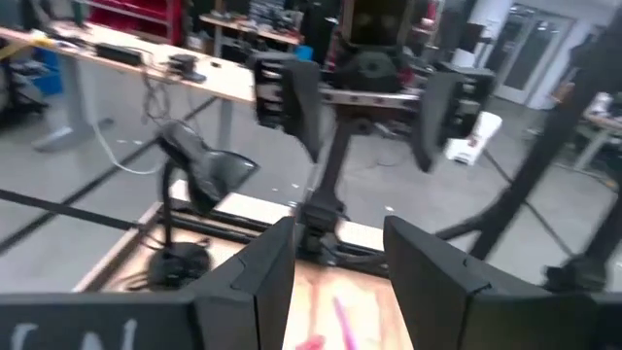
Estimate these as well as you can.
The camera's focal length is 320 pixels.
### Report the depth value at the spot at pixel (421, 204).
about 2826 mm

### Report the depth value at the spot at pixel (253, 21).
about 4090 mm

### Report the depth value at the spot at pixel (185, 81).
about 1814 mm

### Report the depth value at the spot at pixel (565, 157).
about 4693 mm

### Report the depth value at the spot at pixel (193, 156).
about 480 mm

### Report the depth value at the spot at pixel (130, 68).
about 1814 mm

